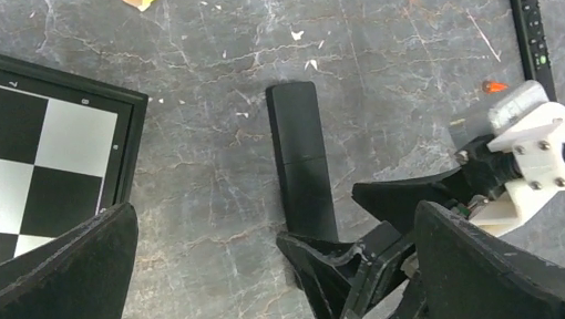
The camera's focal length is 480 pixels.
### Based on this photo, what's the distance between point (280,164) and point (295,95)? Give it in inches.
2.0 inches

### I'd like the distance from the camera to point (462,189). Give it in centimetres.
26.9 centimetres

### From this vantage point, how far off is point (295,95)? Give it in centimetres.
34.3 centimetres

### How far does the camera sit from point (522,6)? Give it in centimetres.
49.9 centimetres

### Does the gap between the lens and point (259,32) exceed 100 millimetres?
yep

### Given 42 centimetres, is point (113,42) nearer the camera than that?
yep

